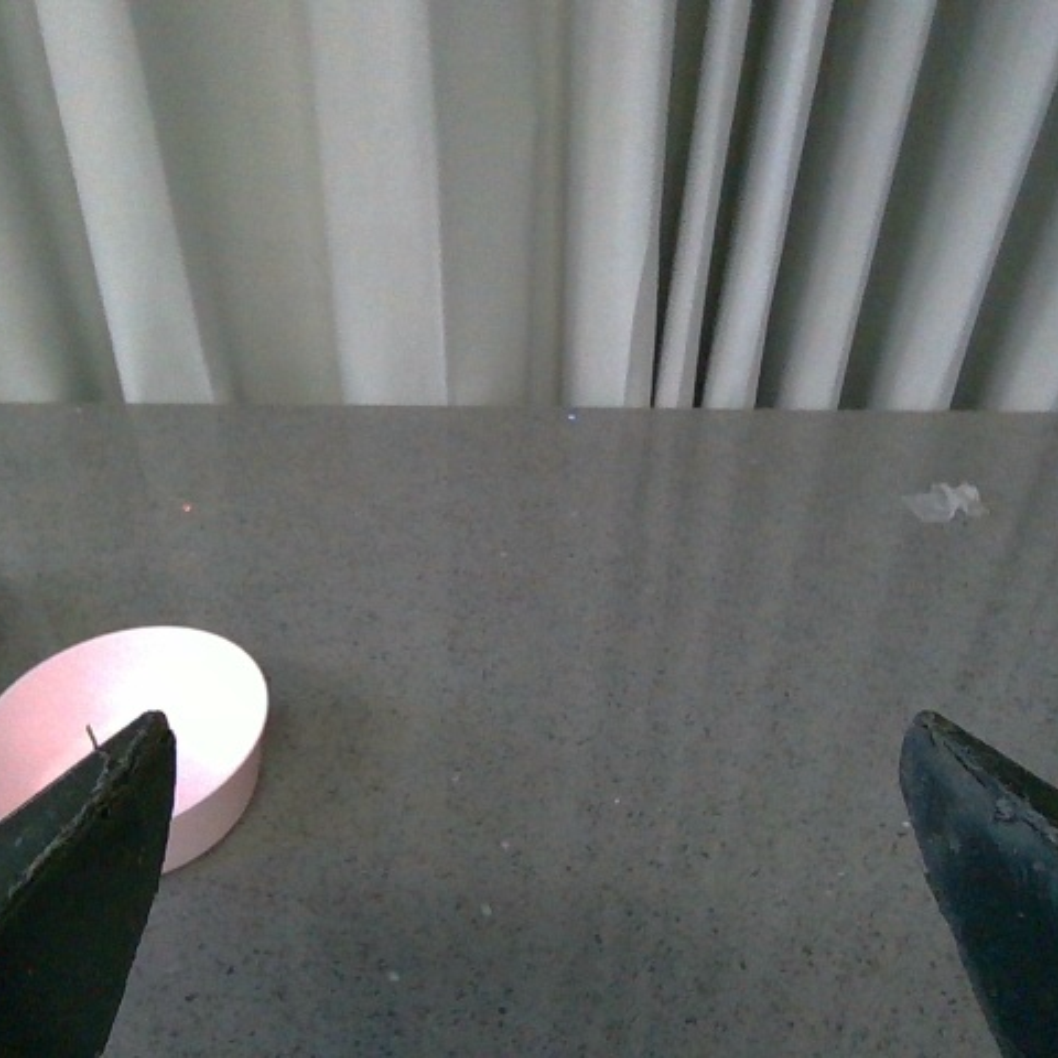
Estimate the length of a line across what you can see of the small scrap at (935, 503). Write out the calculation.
True size ~ 5.1 cm
Edges: (904, 503), (981, 503)
Size in the image = 981 - 904 = 77 px
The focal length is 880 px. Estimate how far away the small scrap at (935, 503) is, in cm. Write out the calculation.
Depth = focal length * true size / size in the image = 880 * 5.1 / 77 = 58.3 cm
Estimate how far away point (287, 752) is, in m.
0.403
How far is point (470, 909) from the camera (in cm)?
33.6
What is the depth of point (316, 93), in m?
0.596
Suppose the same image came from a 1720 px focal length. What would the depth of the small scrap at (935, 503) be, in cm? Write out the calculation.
Depth = focal length * true size / size in the image = 1720 * 5.1 / 77 = 113.9 cm
